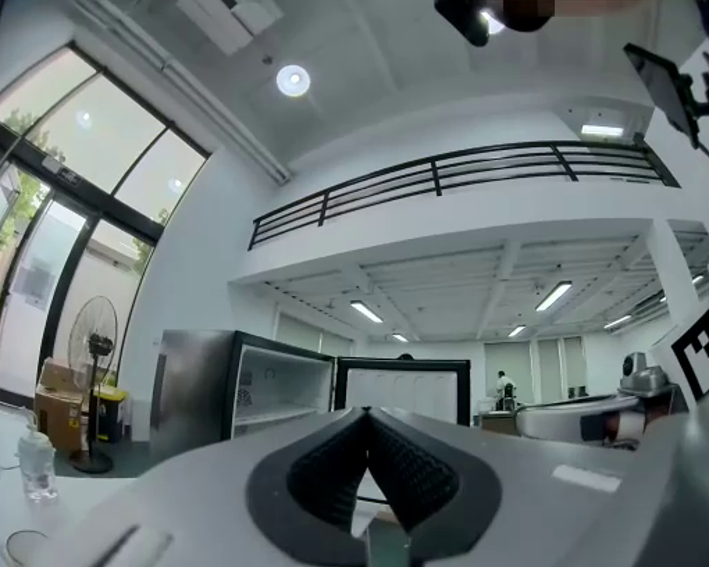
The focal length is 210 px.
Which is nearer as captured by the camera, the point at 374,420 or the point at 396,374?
the point at 374,420

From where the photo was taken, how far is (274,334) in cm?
350.9

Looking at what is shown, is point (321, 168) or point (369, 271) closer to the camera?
point (369, 271)

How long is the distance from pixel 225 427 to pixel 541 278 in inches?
140.43

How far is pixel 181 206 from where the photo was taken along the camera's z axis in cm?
240.3

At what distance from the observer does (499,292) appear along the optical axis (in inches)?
109.37

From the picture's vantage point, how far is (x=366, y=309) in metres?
3.498

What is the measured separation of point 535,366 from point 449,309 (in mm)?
3585

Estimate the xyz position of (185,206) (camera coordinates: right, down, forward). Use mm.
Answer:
(-2352, -1128, 2453)

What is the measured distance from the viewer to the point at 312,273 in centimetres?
295.9

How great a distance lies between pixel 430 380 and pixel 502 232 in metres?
1.642

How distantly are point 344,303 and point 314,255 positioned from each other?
172.5 centimetres

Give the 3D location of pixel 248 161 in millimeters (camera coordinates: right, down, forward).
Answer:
(-1932, -2251, 3399)

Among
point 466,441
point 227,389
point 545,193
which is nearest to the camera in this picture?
point 466,441

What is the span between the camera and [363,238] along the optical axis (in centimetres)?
210.4

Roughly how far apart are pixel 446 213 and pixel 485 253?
872 millimetres

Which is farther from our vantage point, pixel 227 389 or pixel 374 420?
pixel 227 389

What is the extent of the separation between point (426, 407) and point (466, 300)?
328.8 centimetres

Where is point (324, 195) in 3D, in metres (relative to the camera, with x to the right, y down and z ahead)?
(-0.430, -1.271, 2.922)

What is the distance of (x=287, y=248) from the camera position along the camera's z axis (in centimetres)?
265.8

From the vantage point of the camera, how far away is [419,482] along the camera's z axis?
55 mm

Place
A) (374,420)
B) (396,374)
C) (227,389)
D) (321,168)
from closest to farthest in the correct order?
(374,420) → (227,389) → (396,374) → (321,168)

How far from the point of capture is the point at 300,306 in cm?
417.0
